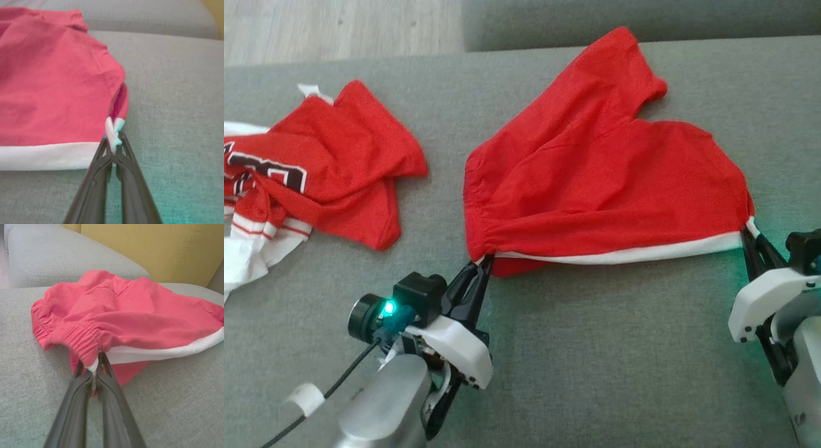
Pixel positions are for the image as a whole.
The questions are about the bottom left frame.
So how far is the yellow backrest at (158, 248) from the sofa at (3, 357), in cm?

about 77.6 cm

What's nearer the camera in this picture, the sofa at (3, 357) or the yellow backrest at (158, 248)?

the sofa

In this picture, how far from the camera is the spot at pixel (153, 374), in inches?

about 6.6 in

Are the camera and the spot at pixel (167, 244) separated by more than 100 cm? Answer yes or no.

no

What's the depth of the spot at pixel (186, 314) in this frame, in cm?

about 26.0 cm

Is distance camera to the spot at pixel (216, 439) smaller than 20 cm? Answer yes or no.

yes

